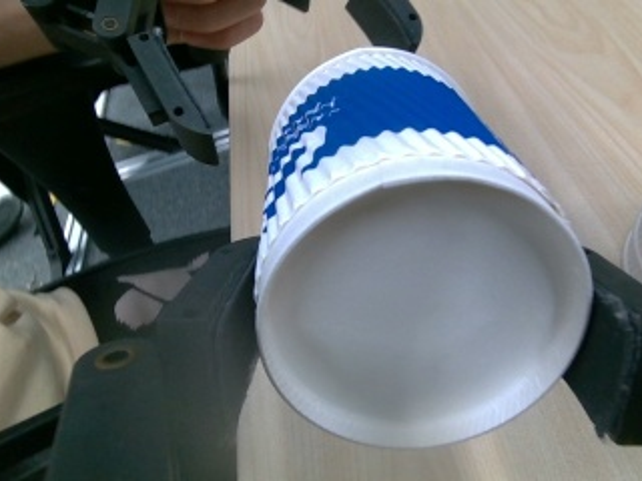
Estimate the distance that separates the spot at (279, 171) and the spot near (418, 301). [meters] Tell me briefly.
Straight line: 0.034 meters.

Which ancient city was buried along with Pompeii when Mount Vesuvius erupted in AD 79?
Herculaneum was also buried by the eruption of Mount Vesuvius in AD 79.

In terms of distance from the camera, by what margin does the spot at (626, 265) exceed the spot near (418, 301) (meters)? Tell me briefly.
Roughly 0.107 meters farther from the camera.

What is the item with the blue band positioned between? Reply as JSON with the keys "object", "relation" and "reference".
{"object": "white and blue ribbed paper cup", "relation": "between", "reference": "black gripper jaws"}

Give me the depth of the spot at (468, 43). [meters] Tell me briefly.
0.303 meters from the camera.

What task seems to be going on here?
Gripping a paper cup

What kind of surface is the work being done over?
A light wood-grain tabletop

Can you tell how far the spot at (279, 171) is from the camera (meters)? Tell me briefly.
Roughly 0.081 meters from the viewpoint.

